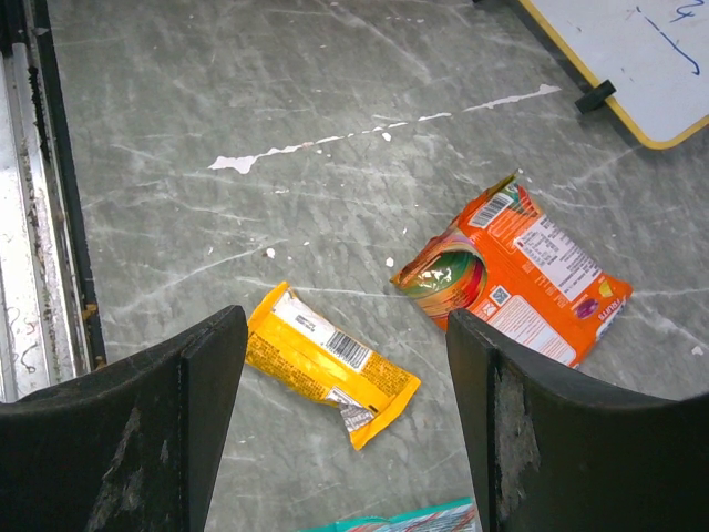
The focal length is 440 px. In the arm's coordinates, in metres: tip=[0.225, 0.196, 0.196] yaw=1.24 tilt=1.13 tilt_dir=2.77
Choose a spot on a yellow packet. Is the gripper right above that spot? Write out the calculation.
Yellow packet: pixel (296, 346)
Spot straight below the gripper: (338, 343)
Error right in the picture ≈ -0.029 m
Error up in the picture ≈ -0.002 m
Picture right, in the arm's axes = (cos(yaw), sin(yaw)) = (cos(1.24), sin(1.24)) = (0.325, 0.946)
Picture up, in the arm's axes = (-sin(yaw), cos(yaw)) = (-0.946, 0.325)
Move = error right · picture right + error up · picture up = -0.029 · (0.325, 0.946) + (-0.002) · (-0.946, 0.325) = (-0.008, -0.028) m
Goal = tip + move = (0.225, 0.196) + (-0.008, -0.028) = (0.217, 0.168) m
Distance to move = √((-0.008)² + (-0.028)²) = 0.029 m
Lined up (within 0.02 m)? 0.029 ≥ 0.02, so no
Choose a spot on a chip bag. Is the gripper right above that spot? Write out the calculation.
Chip bag: pixel (503, 265)
Spot straight below the gripper: (338, 343)
Error right in the picture ≈ 0.121 m
Error up in the picture ≈ 0.057 m
Picture right, in the arm's axes = (cos(yaw), sin(yaw)) = (cos(1.24), sin(1.24)) = (0.325, 0.946)
Picture up, in the arm's axes = (-sin(yaw), cos(yaw)) = (-0.946, 0.325)
Move = error right · picture right + error up · picture up = 0.121 · (0.325, 0.946) + 0.057 · (-0.946, 0.325) = (-0.015, 0.133) m
Goal = tip + move = (0.225, 0.196) + (-0.015, 0.133) = (0.210, 0.329) m
Distance to move = √((-0.015)² + 0.133²) = 0.134 m
Lined up (within 0.02 m)? 0.134 ≥ 0.02, so no
